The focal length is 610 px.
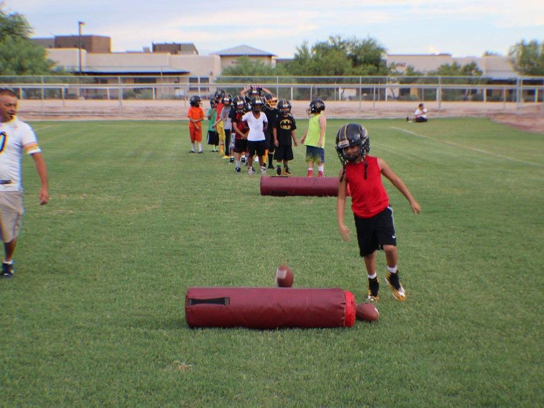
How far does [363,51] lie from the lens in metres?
62.9

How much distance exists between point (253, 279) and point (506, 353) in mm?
2812

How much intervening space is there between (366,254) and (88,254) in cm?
377

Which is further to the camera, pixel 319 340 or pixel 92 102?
pixel 92 102

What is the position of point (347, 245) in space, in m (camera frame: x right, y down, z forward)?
(1.02, 0.57, 8.32)

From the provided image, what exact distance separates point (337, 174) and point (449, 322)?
9.60 metres

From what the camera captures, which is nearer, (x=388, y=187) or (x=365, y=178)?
(x=365, y=178)

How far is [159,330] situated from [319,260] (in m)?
2.76

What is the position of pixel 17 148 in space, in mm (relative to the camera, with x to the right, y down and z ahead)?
(-2687, -587, 6480)

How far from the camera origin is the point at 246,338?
203 inches

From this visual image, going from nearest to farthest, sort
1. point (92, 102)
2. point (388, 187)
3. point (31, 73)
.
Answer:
point (388, 187), point (92, 102), point (31, 73)

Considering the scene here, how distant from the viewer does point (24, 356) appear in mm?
4794

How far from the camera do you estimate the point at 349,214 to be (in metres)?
10.5

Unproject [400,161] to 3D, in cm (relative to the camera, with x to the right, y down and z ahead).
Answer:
(374, -124, 1790)

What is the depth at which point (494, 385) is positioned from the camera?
4.33 meters

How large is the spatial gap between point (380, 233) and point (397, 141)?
62.9 ft

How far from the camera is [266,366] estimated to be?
182 inches

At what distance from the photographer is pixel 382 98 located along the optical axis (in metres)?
39.9

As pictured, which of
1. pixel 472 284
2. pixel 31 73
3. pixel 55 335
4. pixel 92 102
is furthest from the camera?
pixel 31 73

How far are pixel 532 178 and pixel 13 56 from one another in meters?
45.9

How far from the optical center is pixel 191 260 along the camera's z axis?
7577mm

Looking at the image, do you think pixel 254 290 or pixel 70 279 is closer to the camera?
pixel 254 290

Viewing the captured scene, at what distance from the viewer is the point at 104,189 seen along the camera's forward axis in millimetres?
13151
